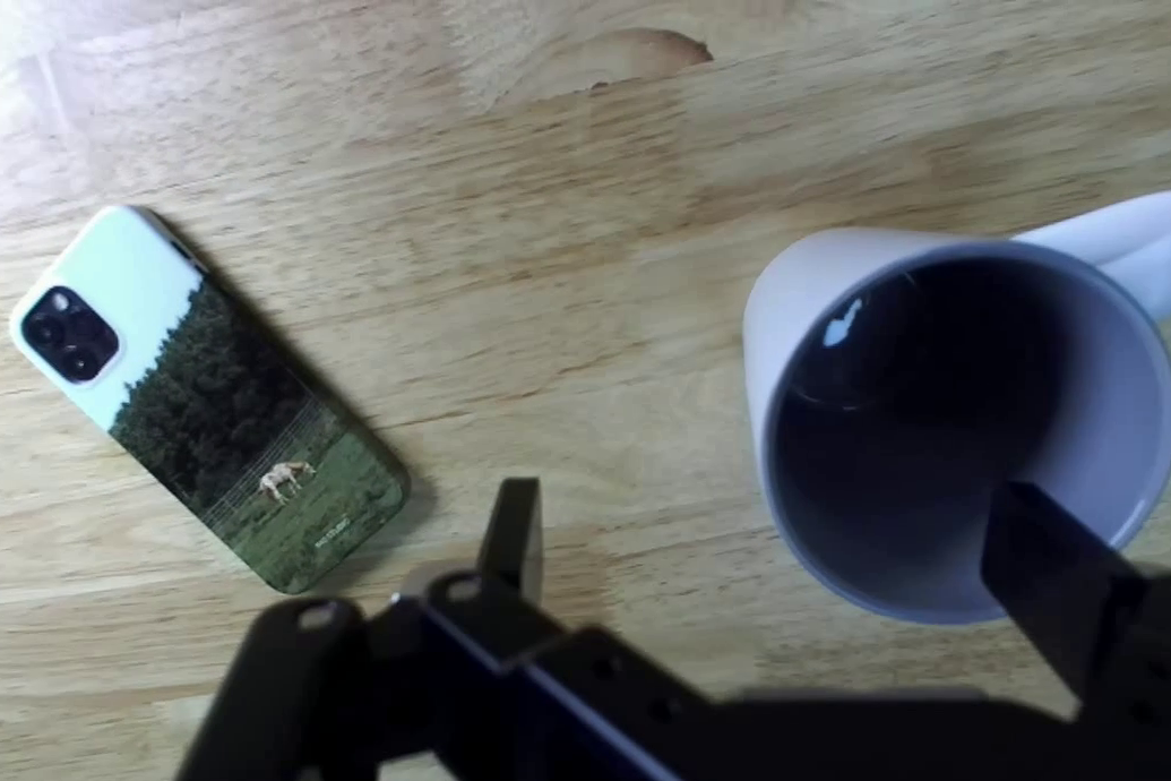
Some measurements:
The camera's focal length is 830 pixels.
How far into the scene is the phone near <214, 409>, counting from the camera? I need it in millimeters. About 308 millimeters
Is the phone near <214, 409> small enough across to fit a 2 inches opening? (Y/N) N
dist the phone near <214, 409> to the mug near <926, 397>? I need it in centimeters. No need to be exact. About 26 centimeters
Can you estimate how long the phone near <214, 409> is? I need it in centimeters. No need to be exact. About 15 centimeters
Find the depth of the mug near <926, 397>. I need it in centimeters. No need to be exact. About 28 centimeters
